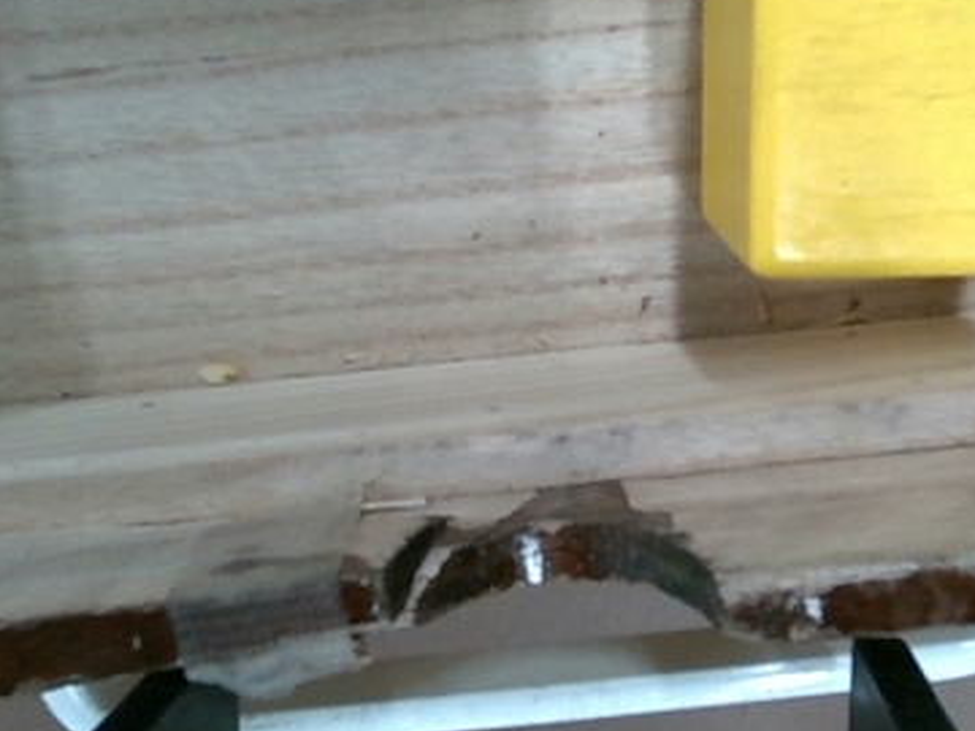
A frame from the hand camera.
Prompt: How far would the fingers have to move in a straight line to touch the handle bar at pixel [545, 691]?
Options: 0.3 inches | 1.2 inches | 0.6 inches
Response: 1.2 inches

